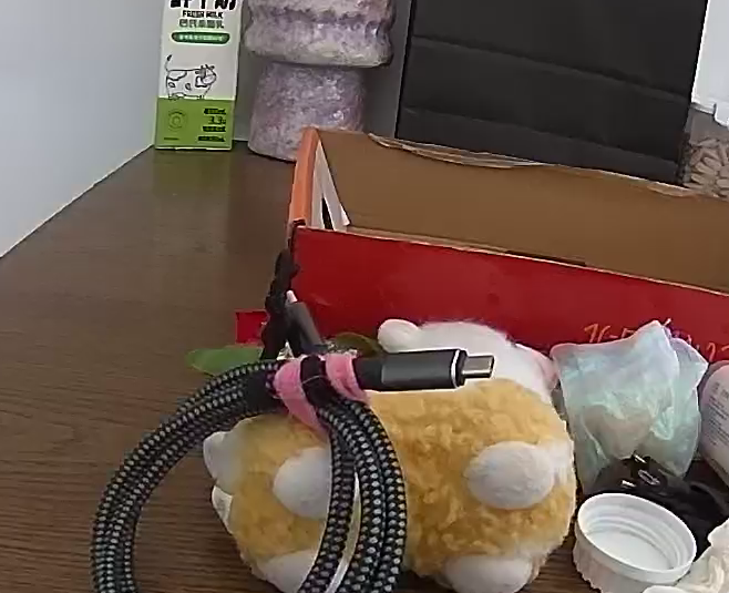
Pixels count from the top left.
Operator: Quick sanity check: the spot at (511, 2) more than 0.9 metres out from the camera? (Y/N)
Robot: N
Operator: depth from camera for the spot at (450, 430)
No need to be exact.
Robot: Roughly 0.22 metres from the viewpoint.
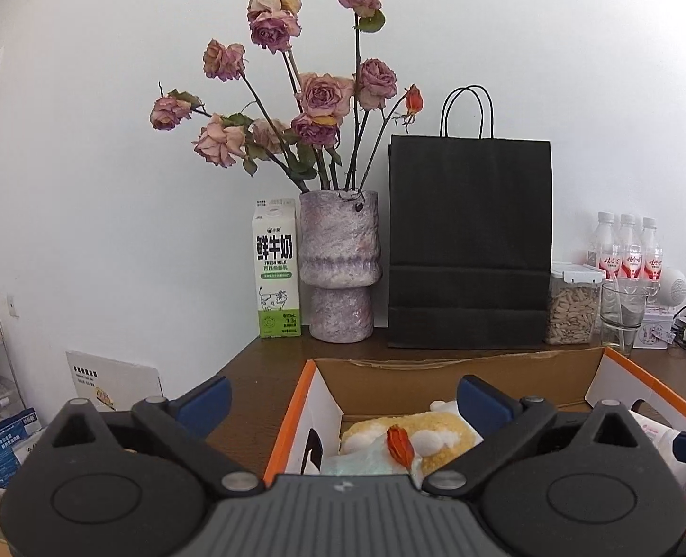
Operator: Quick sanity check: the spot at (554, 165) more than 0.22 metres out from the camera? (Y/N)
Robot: Y
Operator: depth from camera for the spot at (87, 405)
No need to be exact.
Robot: Roughly 0.08 metres from the viewpoint.
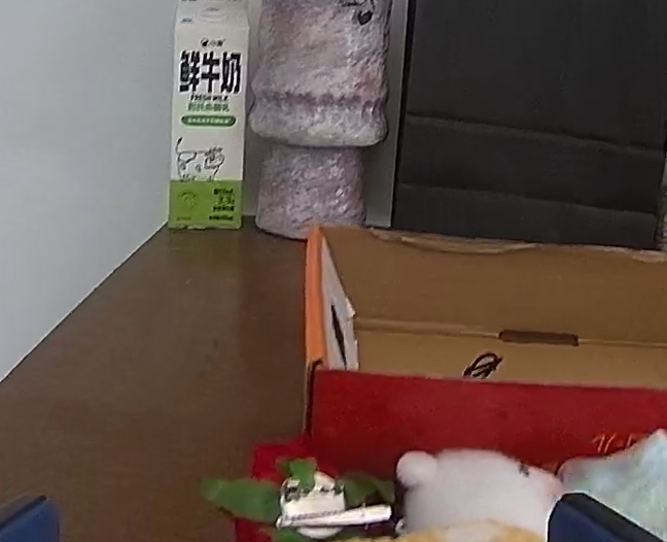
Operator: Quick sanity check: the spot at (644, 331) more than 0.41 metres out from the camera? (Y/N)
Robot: Y
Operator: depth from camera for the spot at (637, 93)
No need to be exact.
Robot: Roughly 0.66 metres from the viewpoint.
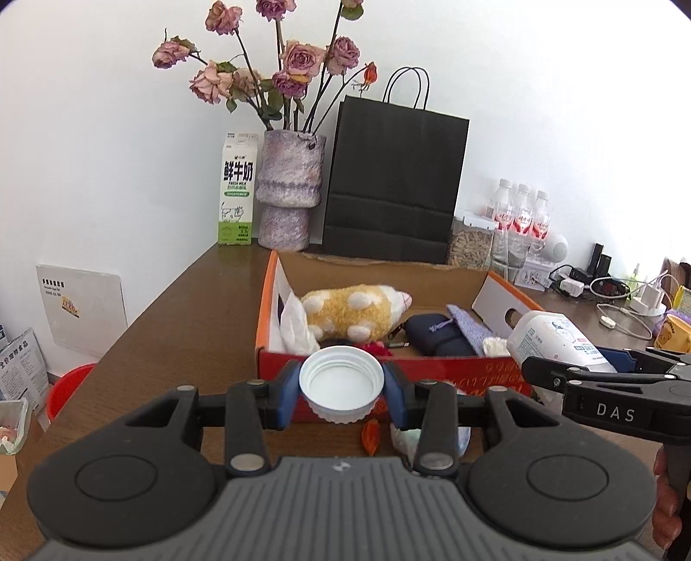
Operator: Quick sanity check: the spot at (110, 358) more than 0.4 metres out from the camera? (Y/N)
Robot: N
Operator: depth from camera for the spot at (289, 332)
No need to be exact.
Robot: Roughly 0.27 metres from the viewpoint.
